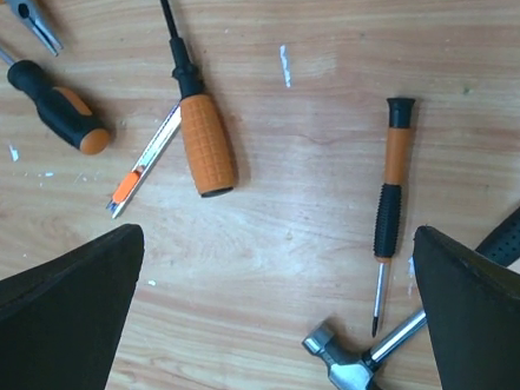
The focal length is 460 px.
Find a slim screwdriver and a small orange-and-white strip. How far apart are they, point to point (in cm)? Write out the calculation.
Slim screwdriver: at (390, 193), depth ≈ 25.8 cm
Small orange-and-white strip: at (144, 172), depth ≈ 32.8 cm
Gap in the image plane ≈ 16.2 cm
Depth gap = 32.8 - 25.8 = 7.0 cm
Straight-line distance = sqrt(gap in the image plane^2 + depth gap^2) = sqrt(16.2^2 + 7.0^2) = 17.6 cm
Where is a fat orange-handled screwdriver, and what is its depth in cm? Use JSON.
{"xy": [199, 127], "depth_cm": 28.6}
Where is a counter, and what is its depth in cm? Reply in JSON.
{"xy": [453, 15], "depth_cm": 24.6}
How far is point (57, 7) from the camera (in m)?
0.35
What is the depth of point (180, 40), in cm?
29.8
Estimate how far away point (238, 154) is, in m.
0.30
